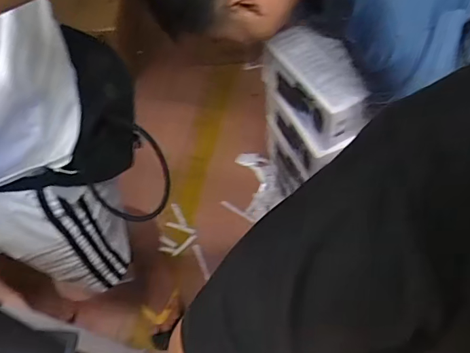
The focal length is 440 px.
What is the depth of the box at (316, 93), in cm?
87.9
